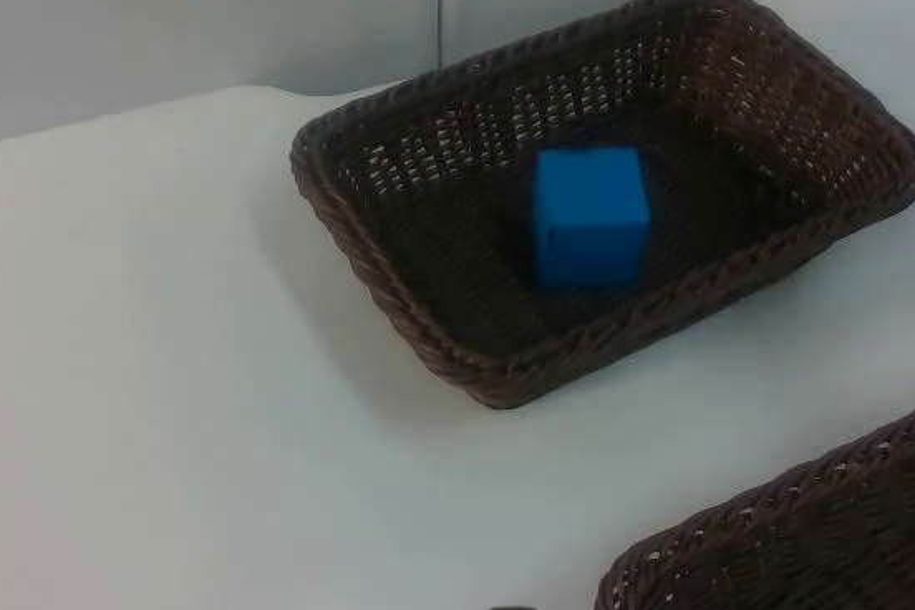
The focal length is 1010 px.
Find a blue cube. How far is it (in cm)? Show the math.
Pixel: (589, 198)
Opposite edges: (591, 150), (591, 287)
Span in pixels = 287 − 150 = 137 px
Physical span ≈ 6.9 cm
Distance from the camera = focal length × physical span ÷ span in pixels = 1010 × 6.9 ÷ 137 = 50.9 cm
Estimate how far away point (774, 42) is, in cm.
57.7
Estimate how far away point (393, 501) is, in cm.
47.8
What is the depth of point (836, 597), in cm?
44.7
